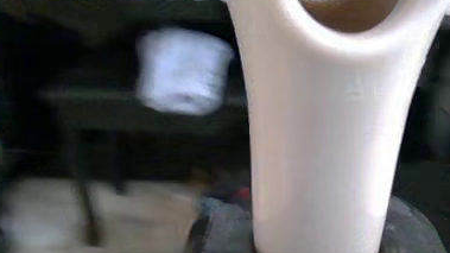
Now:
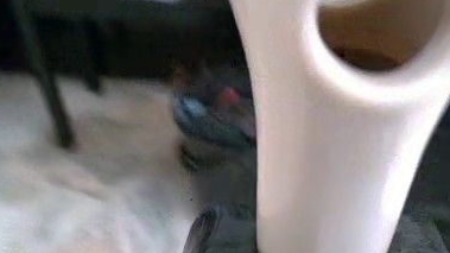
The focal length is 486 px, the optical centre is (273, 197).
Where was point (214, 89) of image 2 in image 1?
[231, 189]
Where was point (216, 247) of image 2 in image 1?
on the gripper
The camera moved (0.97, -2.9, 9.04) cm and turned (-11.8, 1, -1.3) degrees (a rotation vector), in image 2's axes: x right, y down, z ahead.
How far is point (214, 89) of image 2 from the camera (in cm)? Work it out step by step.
Match in image 1: (231, 189)
Lens distortion: small
With the camera's turn undone = (231, 189) rotated by (11.8, -1, 1.3) degrees = (223, 86)
Shift in x = 223 − 214 = 9 px, too small to triangulate
Depth by eye ≈ 92.6 cm
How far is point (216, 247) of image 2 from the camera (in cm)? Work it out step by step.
Match in image 1: it moves with the camera, so can't triangulate
Depth by eye ≈ 7.2 cm
